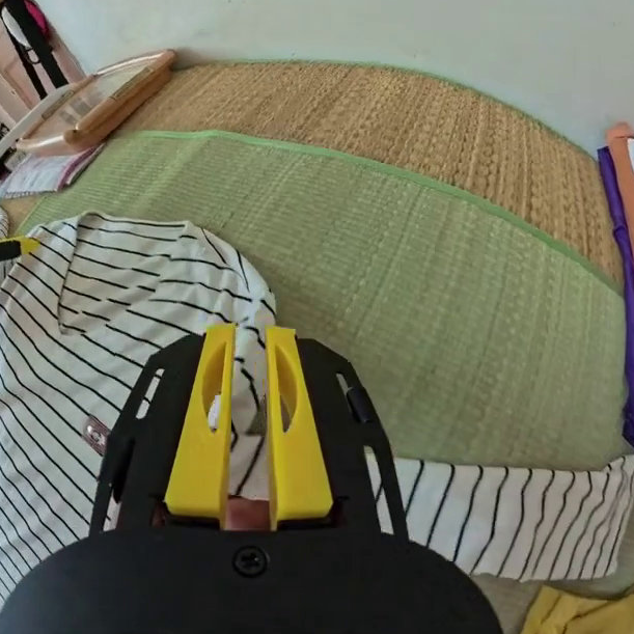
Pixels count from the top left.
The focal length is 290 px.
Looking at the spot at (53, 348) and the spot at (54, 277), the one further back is the spot at (54, 277).
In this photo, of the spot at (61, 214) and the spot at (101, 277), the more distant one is the spot at (61, 214).
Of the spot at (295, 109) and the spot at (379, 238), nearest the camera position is the spot at (379, 238).
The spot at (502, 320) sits 11 inches from the camera.
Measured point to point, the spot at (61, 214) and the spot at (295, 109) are 19 inches apart.
